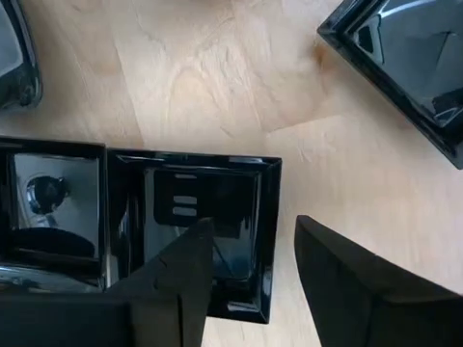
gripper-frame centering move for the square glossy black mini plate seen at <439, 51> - Right: 6 centimetres and up: 6 centimetres
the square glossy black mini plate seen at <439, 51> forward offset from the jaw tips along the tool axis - 1 centimetre
